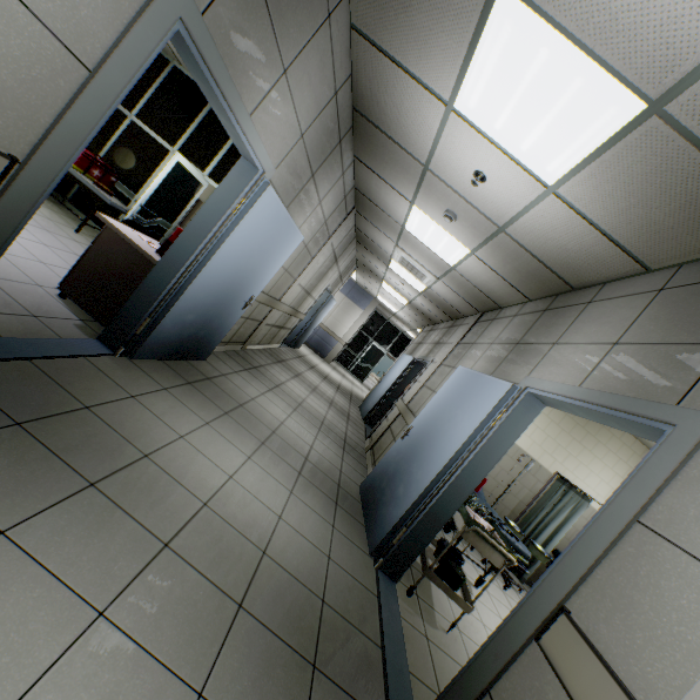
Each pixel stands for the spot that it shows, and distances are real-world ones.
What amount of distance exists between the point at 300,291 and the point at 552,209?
5.46 m

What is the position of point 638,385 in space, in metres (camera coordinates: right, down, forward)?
(1.66, 0.21, 2.15)

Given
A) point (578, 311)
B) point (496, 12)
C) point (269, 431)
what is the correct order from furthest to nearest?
1. point (269, 431)
2. point (578, 311)
3. point (496, 12)

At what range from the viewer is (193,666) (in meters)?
1.54

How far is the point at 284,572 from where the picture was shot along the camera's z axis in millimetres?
2433

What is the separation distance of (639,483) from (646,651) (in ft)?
2.19

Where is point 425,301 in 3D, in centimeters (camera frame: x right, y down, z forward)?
(186, -119, 920)

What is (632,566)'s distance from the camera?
148 centimetres

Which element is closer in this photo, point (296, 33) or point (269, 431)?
point (296, 33)

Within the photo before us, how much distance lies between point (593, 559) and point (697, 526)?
0.41 metres

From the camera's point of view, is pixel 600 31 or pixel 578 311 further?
pixel 578 311

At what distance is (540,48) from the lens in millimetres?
2017

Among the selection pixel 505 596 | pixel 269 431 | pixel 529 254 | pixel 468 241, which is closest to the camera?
pixel 529 254

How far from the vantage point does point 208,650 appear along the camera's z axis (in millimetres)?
1640

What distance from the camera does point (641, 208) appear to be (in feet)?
7.98

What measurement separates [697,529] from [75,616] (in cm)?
233

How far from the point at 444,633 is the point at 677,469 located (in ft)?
8.46

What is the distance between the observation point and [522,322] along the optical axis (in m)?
4.63

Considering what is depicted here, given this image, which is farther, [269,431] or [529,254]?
[269,431]

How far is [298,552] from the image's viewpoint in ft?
8.96

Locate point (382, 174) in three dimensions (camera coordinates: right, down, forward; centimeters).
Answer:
(41, -221, 476)

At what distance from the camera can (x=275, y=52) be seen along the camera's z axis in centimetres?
244

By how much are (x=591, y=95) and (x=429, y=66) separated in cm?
117
